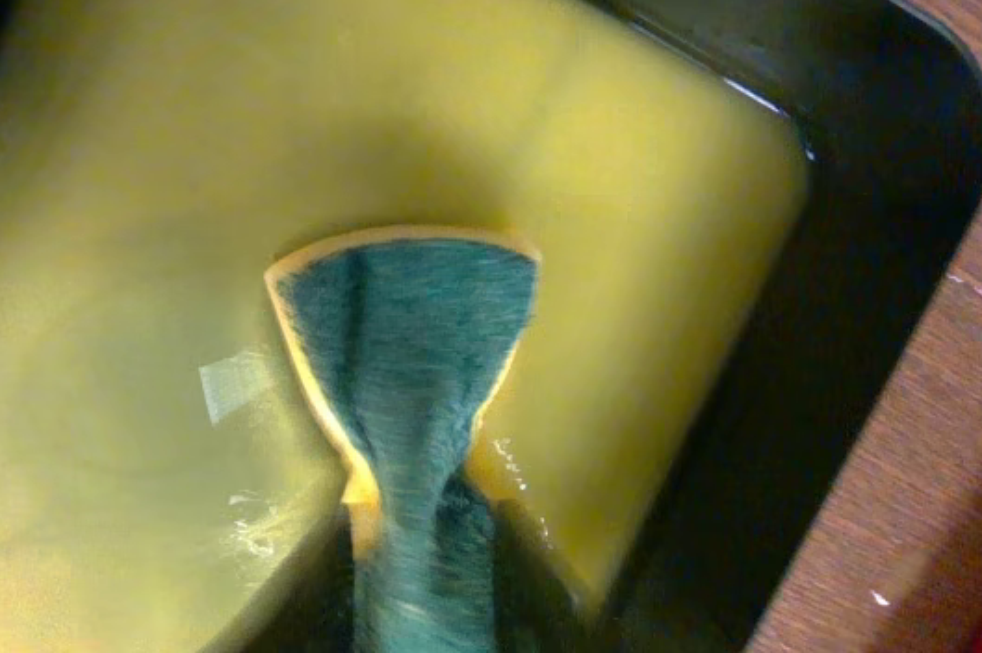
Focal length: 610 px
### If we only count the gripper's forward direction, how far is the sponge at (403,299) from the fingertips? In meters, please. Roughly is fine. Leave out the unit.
0.04

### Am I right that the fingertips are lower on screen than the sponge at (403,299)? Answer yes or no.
Yes

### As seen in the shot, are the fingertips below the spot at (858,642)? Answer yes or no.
No

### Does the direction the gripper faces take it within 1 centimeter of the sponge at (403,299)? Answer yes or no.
No

